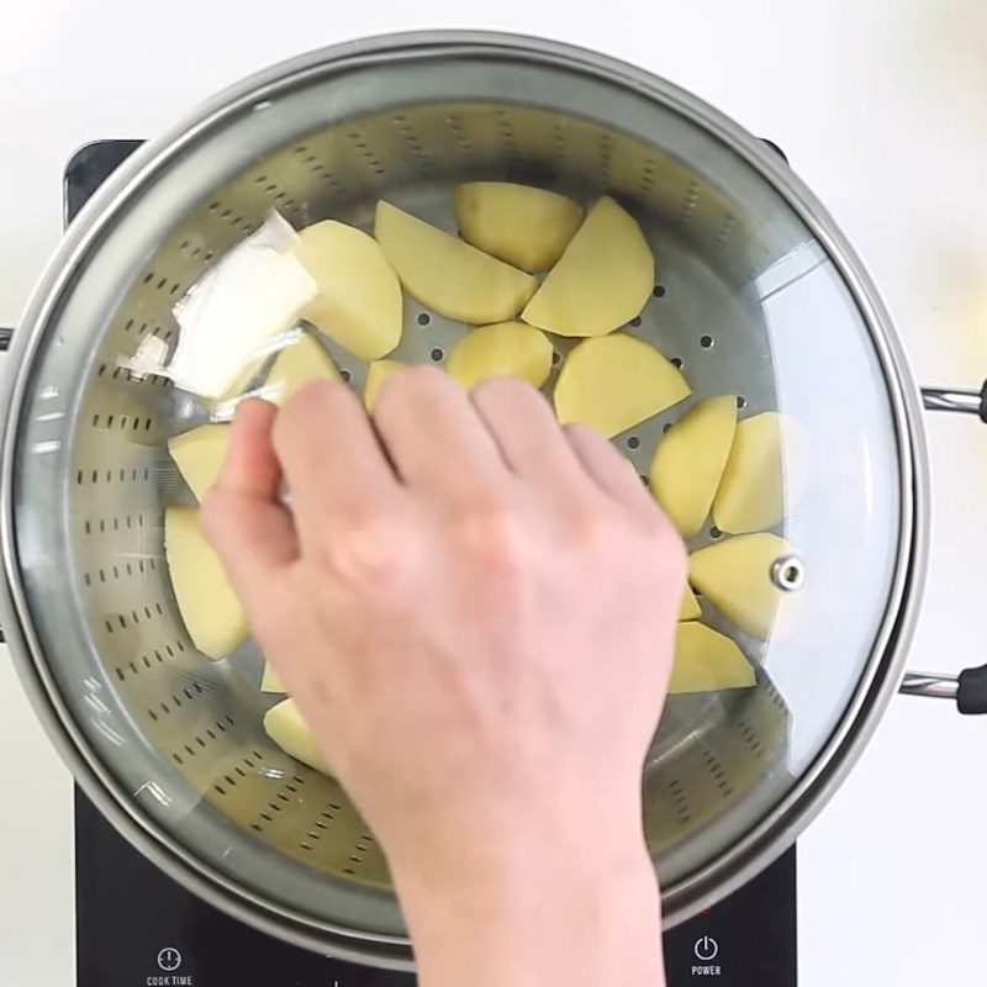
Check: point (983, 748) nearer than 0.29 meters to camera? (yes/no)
no

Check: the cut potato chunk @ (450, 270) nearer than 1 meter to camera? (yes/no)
yes

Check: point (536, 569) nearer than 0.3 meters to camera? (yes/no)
no

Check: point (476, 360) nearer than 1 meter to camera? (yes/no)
yes

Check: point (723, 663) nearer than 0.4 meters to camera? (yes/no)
no

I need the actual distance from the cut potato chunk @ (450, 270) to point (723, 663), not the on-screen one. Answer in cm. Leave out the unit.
16.4

